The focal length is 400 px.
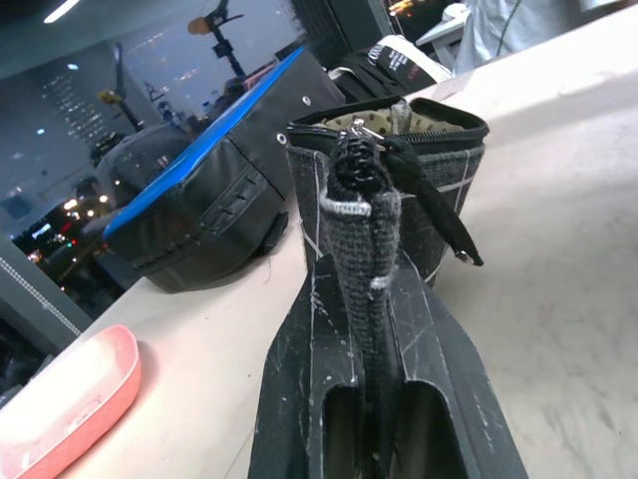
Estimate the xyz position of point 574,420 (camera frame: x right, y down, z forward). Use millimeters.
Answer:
(95, 66, 145)

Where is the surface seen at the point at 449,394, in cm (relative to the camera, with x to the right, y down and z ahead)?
(1.8, 2.2, 5.5)

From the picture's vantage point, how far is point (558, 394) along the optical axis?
0.508 ft

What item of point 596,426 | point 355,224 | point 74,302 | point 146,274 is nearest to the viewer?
point 355,224

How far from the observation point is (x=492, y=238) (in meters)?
0.252

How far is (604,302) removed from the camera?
0.177 m

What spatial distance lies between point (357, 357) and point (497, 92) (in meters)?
0.498

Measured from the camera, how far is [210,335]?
1.137 ft

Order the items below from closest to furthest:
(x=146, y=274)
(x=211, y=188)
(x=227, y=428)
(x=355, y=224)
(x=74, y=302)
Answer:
(x=355, y=224), (x=227, y=428), (x=211, y=188), (x=146, y=274), (x=74, y=302)

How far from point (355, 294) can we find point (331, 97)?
544 millimetres

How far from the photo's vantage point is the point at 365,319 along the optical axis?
64 millimetres

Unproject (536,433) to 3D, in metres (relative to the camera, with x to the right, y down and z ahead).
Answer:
(0.083, 0.073, 0.148)

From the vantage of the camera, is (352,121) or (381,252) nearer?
(381,252)

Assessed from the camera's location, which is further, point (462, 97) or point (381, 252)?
point (462, 97)

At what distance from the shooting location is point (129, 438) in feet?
0.928

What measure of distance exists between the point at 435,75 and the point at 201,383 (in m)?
0.803

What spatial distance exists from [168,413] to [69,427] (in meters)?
0.120

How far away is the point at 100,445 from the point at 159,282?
0.718 feet

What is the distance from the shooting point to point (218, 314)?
37.3 cm

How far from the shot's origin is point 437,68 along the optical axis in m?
0.856

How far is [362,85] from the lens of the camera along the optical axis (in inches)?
34.59

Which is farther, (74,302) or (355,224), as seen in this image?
(74,302)

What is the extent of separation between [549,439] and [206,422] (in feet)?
0.652
